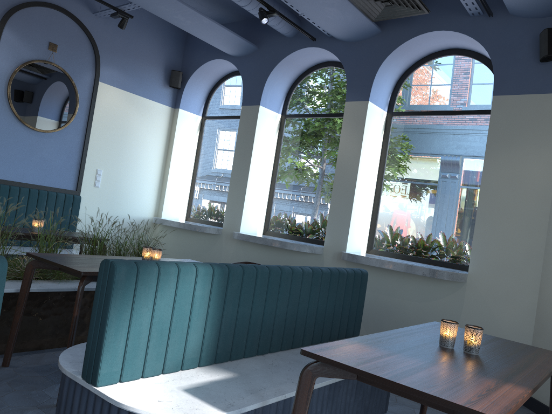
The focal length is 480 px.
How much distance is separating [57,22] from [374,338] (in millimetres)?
5576

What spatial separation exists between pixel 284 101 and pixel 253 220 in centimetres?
172

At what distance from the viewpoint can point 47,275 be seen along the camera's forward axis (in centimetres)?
384

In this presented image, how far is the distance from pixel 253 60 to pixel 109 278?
5072mm

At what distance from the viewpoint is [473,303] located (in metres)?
4.37

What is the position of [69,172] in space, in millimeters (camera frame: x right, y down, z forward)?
(-2649, -445, 6125)

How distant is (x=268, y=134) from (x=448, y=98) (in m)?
2.34

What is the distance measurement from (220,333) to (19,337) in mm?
1850

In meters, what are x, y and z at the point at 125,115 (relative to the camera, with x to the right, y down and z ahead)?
(-2.10, -1.28, 6.68)

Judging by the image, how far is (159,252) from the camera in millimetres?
3480

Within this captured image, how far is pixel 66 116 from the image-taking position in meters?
6.01

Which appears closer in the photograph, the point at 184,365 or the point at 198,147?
the point at 184,365

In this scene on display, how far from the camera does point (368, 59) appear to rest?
5.34 meters

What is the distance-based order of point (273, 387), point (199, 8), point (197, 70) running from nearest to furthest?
point (273, 387), point (199, 8), point (197, 70)

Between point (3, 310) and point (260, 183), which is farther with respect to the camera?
point (260, 183)

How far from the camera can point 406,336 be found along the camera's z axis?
2.31 metres

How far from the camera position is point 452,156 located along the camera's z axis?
5.14 m

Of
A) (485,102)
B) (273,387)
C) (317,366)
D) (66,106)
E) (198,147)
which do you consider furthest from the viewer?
(198,147)

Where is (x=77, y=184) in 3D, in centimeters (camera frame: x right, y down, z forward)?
(-257, -30, 621)

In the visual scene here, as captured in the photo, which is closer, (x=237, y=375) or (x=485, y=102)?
(x=237, y=375)

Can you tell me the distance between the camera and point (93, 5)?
6.15 metres

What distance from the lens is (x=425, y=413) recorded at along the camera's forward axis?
2854mm

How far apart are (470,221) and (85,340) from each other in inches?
150
